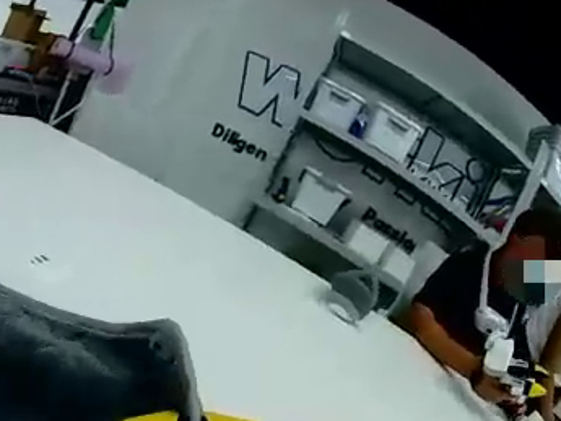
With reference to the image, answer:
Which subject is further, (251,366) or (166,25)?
(166,25)

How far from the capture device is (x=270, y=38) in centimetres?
272.7

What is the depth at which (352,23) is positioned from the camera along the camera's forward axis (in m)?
2.69

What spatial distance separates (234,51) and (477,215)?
2651 millimetres

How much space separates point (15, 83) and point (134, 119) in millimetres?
1109

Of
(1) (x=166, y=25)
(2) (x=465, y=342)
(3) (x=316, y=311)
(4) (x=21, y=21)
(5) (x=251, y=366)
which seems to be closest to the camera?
(5) (x=251, y=366)

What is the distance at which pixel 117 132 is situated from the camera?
2.66m

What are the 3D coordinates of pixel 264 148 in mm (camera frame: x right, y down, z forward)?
(-125, -520, 2863)

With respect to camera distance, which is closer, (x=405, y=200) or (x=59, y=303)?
(x=59, y=303)

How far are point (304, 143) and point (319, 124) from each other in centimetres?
53.7

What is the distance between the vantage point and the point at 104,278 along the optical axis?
36.3 cm

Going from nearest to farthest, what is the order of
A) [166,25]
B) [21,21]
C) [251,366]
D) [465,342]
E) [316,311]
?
[251,366], [316,311], [465,342], [21,21], [166,25]

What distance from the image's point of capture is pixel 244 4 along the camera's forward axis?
2.65 m

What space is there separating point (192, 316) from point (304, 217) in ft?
6.16

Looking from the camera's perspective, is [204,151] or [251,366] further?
[204,151]

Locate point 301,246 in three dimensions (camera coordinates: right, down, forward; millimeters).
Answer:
(151, 248, 2405)

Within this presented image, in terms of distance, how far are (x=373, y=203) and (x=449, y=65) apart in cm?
153.9

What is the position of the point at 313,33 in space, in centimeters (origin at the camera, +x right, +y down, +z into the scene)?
(36.4, -154.5, 272.3)

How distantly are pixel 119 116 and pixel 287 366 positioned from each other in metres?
2.82

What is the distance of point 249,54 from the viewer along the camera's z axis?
9.026 ft

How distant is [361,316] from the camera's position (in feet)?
2.32

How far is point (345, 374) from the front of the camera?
47.1 centimetres

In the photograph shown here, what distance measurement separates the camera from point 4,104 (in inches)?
66.45
